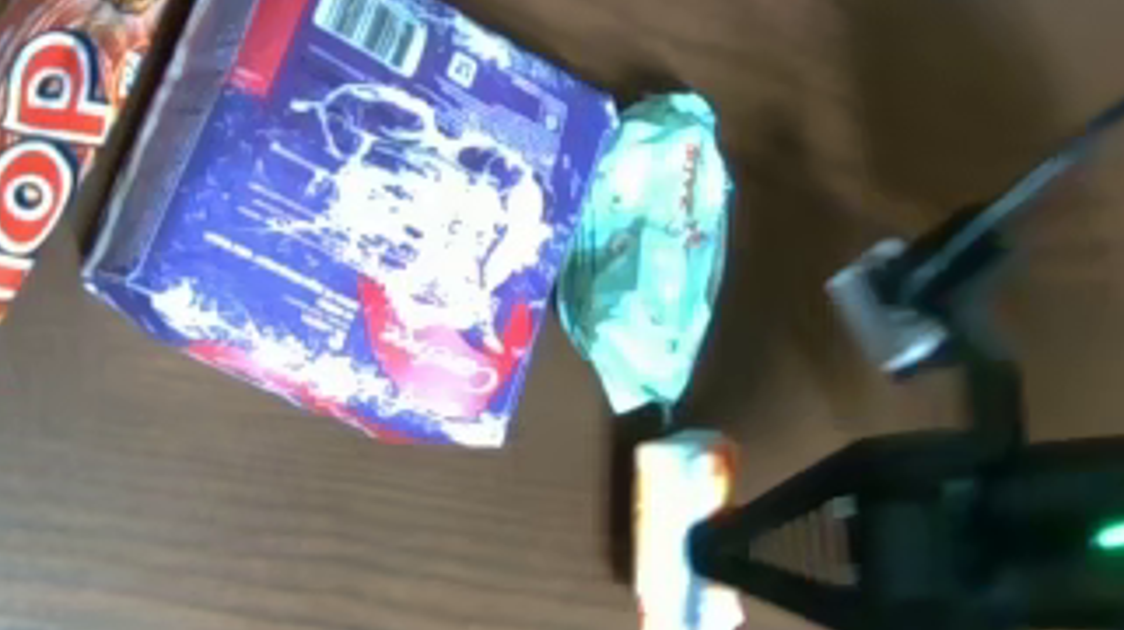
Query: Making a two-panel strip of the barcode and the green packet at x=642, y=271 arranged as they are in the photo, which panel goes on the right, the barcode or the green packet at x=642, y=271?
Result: the green packet
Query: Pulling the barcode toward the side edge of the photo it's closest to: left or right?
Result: left
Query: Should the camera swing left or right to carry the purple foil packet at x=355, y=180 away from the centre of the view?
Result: right
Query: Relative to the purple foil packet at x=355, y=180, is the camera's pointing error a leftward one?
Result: no
